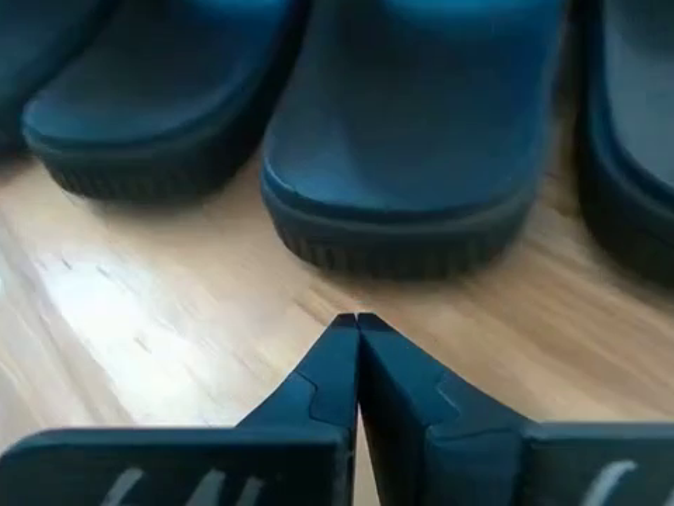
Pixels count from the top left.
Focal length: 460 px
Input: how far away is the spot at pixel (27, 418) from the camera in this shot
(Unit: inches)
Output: 4.8in.
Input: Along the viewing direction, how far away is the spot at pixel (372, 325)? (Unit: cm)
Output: 9.7cm.
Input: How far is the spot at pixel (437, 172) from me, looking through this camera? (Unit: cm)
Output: 11.7cm.
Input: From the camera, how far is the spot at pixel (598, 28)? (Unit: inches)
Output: 5.6in.
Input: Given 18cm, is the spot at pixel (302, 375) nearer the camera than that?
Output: Yes.
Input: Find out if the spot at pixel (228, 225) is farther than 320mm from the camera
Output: No.
